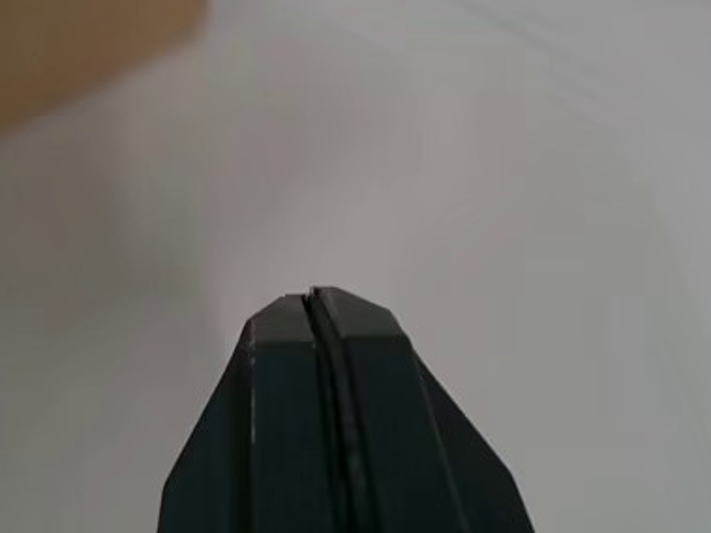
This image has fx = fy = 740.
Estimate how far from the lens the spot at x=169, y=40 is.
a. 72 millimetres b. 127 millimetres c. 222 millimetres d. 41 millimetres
c

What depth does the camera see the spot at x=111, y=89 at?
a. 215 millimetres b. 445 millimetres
a

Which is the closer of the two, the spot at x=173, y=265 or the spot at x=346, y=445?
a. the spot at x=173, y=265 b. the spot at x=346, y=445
b

